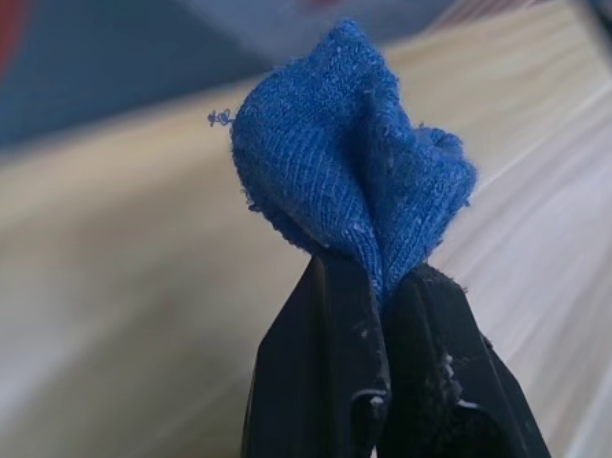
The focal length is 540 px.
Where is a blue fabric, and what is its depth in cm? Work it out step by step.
Position in the image: (332, 163)
Endpoints: (280, 230), (406, 116)
Span in pixels = √((406 - 280)² + (230 - 116)²) = 170 px
True span ≈ 2.8 cm
Distance from the camera = focal length × true span / span in pixels = 540 × 2.8 / 170 = 8.9 cm
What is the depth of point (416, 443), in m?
0.07
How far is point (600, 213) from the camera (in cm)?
34.7
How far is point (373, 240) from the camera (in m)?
0.08
